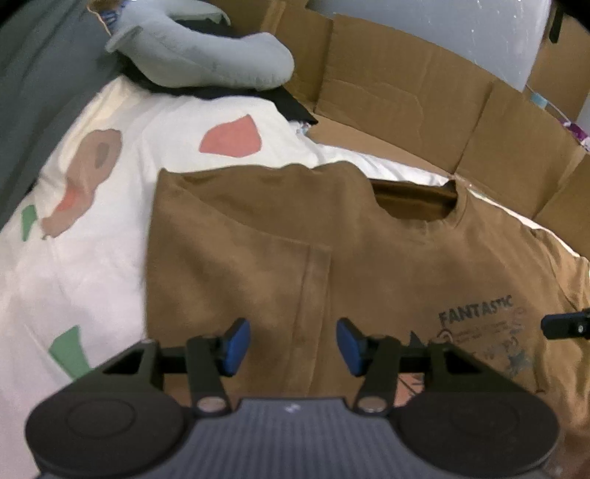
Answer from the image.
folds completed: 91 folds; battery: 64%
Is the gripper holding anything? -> No, there is nothing between the gripper's fingers.
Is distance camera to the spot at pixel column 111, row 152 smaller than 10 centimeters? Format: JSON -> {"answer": false}
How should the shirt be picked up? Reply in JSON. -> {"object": "shirt", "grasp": "pinch a fold or edge of the fabric", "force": "gentle", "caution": "avoid catching the sheet underneath"}
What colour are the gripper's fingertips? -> The gripper's fingertips are blue.
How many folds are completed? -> 91 folds
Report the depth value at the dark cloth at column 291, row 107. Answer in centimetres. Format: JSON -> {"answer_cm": 38.8}
